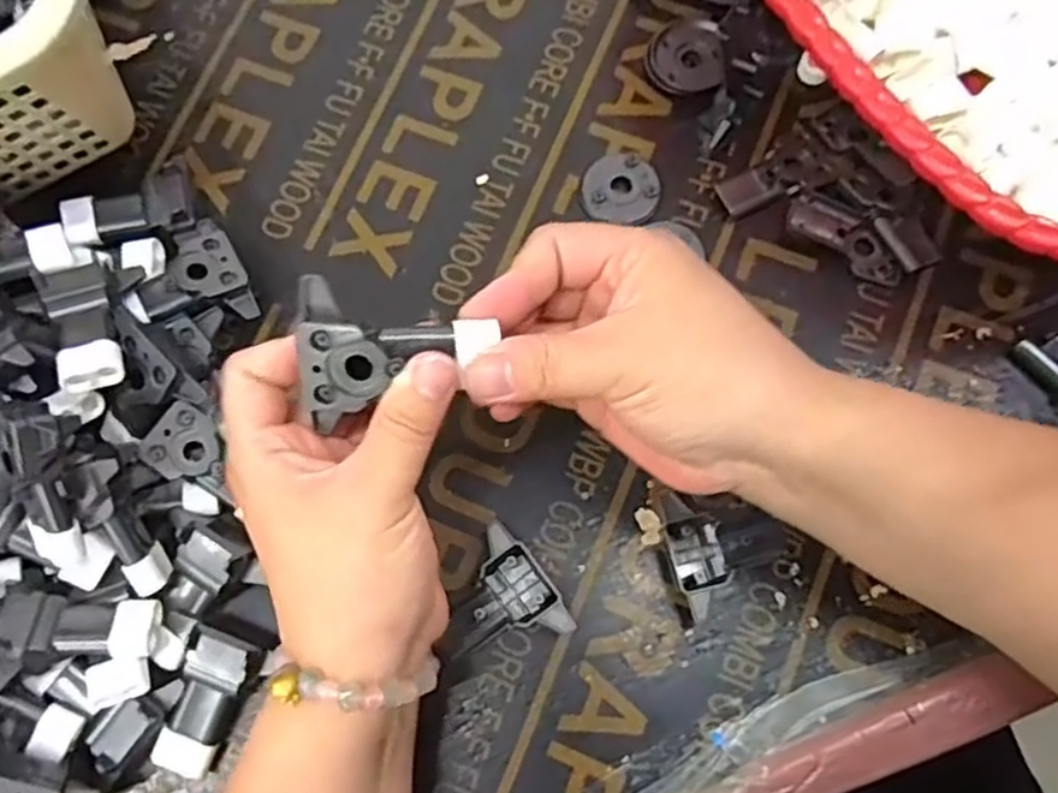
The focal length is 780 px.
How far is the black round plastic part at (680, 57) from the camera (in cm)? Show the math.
Endpoints: (645, 58), (725, 58)
True size ≈ 4.3 cm
Size in pixels = 725 - 645 = 80 px
Depth = focal length * true size / size in pixels = 780 * 4.3 / 80 = 41.9 cm
